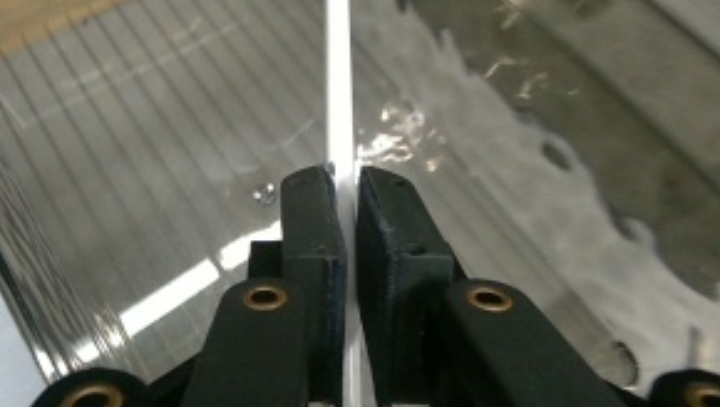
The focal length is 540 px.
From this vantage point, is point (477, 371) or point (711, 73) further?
point (711, 73)

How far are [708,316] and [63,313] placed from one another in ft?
0.766

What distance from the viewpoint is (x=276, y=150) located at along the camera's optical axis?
0.209m

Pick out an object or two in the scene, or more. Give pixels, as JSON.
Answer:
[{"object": "stick", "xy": [336, 68]}]

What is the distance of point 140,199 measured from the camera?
0.630 ft

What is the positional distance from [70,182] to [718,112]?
0.216 meters

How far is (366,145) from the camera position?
0.218 meters

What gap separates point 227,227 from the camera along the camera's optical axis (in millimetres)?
194

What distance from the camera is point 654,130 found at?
186mm

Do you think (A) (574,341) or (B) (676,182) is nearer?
(B) (676,182)

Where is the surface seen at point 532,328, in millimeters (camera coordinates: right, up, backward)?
(20, -15, -69)

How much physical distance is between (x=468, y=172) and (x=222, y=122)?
10.0 centimetres

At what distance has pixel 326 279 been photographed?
79mm

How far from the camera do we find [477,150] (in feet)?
0.720

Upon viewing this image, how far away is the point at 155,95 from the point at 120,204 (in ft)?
0.158

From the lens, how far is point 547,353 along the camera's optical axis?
0.211 feet

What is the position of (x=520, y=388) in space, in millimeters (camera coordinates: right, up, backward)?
(16, -19, -59)

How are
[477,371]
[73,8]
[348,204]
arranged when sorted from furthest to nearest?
[73,8] → [348,204] → [477,371]
